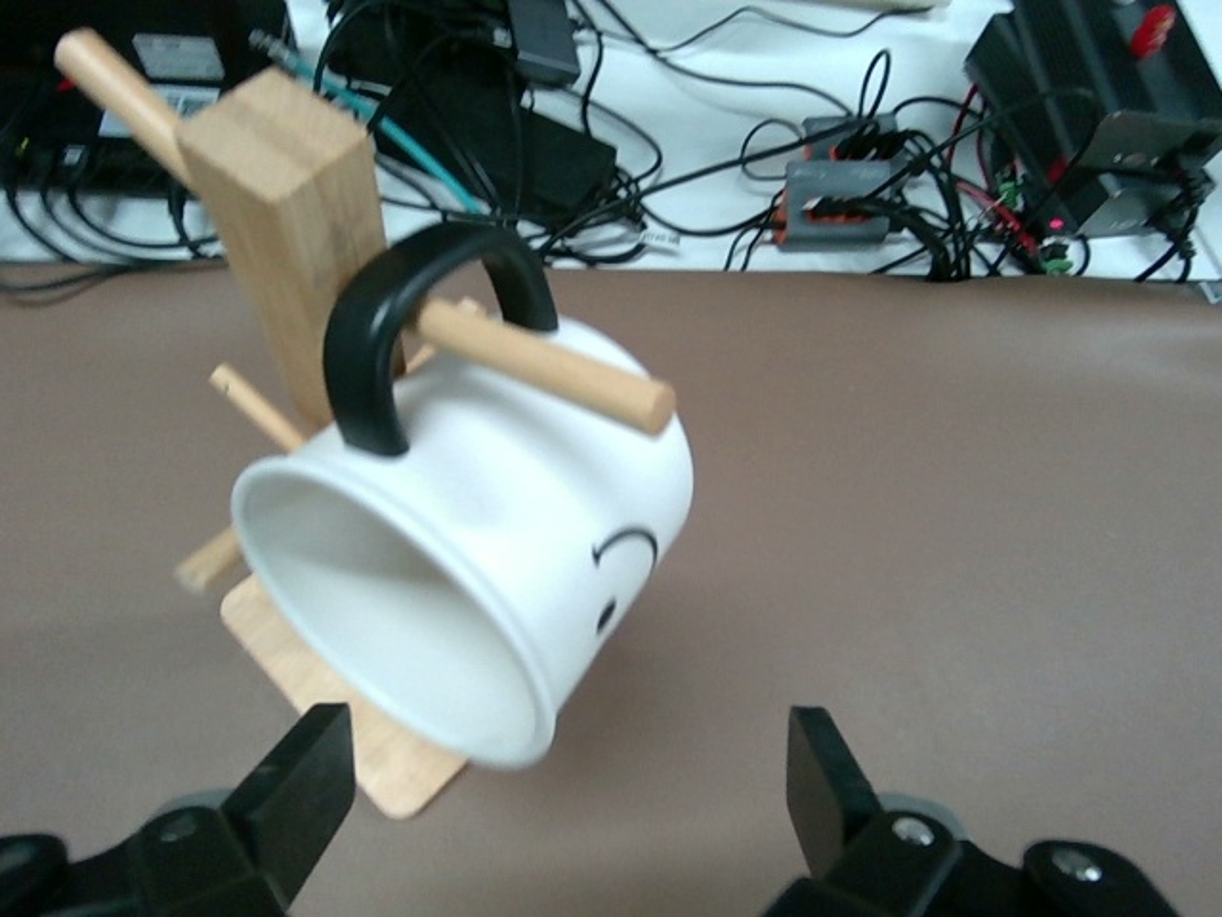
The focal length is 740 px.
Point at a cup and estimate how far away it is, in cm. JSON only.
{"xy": [461, 539], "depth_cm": 14.6}
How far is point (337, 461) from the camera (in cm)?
15.1
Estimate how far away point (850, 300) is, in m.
0.596
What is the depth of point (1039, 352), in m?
0.601
